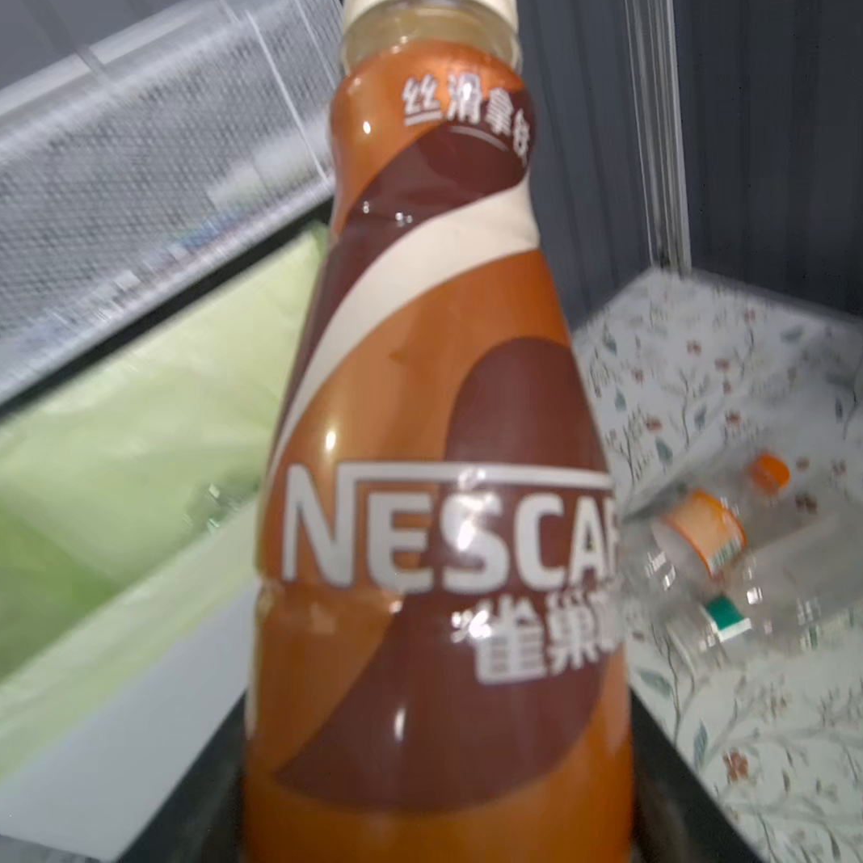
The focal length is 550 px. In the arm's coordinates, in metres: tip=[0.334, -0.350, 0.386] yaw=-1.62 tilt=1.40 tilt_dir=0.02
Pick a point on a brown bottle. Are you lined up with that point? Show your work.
Brown bottle: at (439, 413)
Spot straight below the gripper: (430, 694)
Gap right in the image ~ 0.020 m
Gap up in the image ~ 0.003 m
Image right, in the arm's axes = (cos(yaw), sin(yaw)) = (cos(-1.62), sin(-1.62)) = (-0.049, -0.999)
Image up, in the arm's axes = (-sin(yaw), cos(yaw)) = (0.999, -0.049)
Move = gap right * image right + gap up * image up = 0.020 * (-0.049, -0.999) + 0.003 * (0.999, -0.049) = (0.002, -0.020) m
Target = tip + move = (0.334, -0.350) + (0.002, -0.020) = (0.336, -0.370) m
Length of the move = sqrt(0.002**2 + (-0.020)**2) = 0.02010 m
Lined up (within 0.02 m)? 0.02010 >= 0.02, so no
